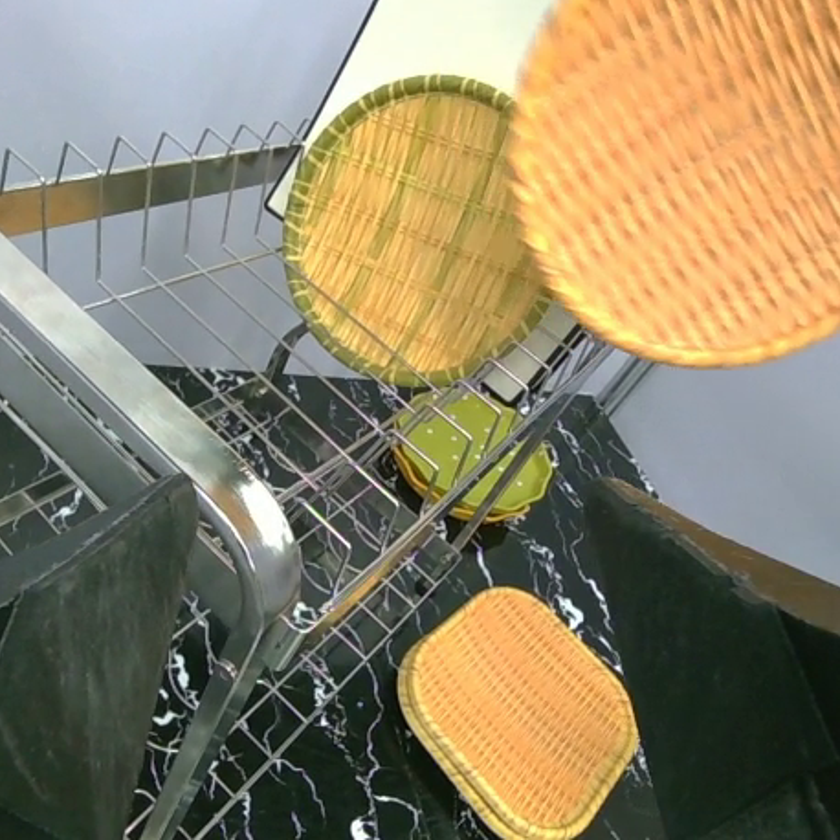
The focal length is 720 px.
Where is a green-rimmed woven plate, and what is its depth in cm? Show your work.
Position in the image: (409, 263)
Endpoints: (381, 87), (432, 383)
Span in the image = √((432 - 381)² + (383 - 87)²) = 300 px
Actual span ≈ 17.6 cm
Distance = focal length · actual span / span in the image = 720 · 17.6 / 300 = 42.2 cm
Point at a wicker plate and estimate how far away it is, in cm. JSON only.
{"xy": [519, 712], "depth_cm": 65.1}
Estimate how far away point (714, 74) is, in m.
0.278
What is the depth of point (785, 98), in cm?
28.3
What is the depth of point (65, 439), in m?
0.256
